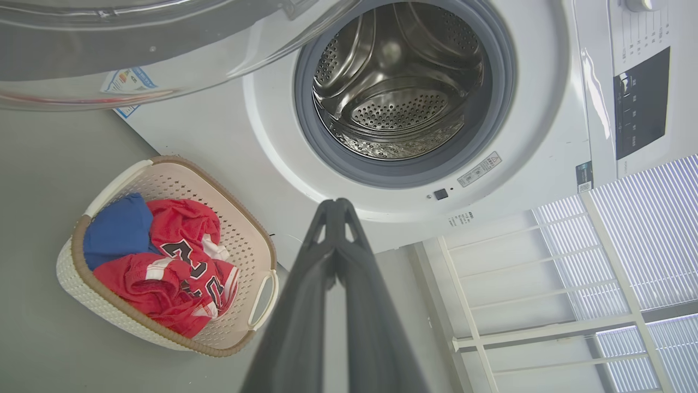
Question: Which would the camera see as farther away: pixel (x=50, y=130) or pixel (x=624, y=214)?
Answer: pixel (x=624, y=214)

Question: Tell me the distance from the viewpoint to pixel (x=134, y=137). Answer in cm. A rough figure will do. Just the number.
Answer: 52

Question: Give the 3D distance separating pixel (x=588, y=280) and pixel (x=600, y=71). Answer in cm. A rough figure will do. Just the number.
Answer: 174

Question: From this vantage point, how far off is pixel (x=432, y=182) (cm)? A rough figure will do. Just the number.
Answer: 52

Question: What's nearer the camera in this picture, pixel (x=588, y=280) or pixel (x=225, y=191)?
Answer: pixel (x=225, y=191)

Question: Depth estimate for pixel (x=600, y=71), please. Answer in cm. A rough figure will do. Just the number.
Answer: 36

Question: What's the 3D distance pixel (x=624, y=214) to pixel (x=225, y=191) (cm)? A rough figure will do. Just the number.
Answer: 201

